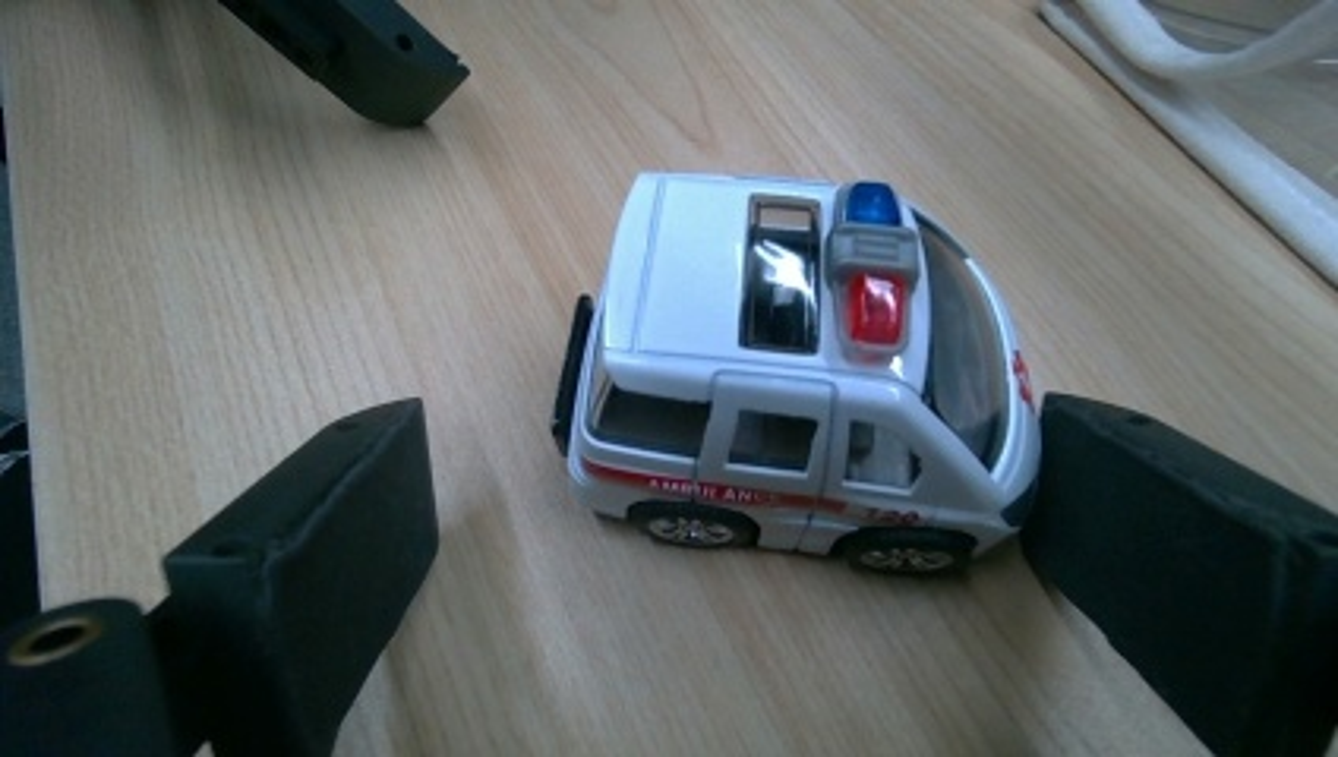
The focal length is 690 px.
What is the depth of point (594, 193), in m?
0.131
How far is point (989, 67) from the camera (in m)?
0.147
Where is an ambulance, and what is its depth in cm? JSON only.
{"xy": [790, 380], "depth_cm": 6.9}
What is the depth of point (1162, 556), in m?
0.065
